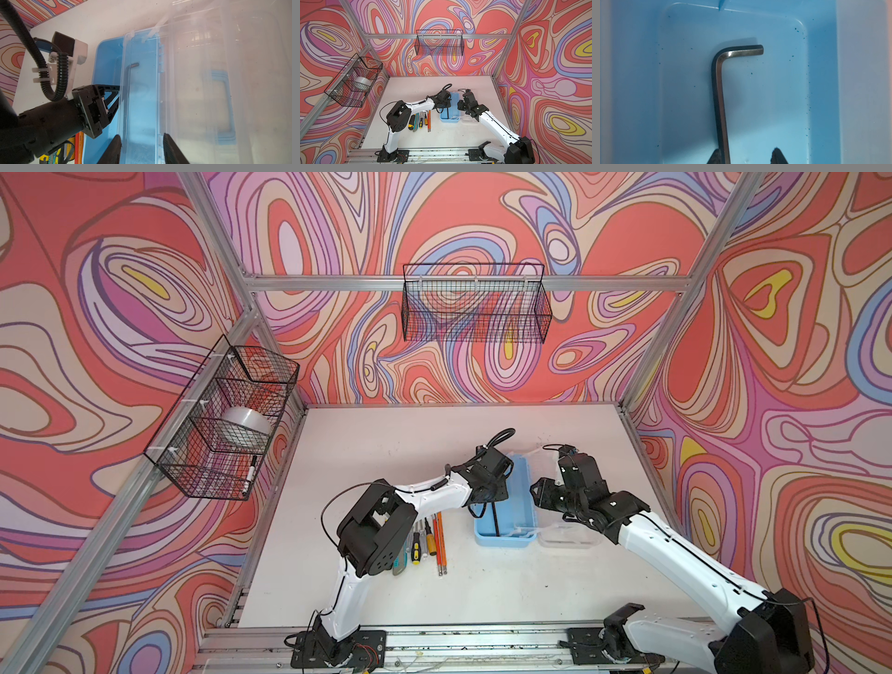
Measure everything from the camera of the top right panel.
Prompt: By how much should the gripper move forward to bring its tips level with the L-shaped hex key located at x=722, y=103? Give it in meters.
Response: 0.042

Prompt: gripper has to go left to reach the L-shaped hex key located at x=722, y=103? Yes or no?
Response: yes

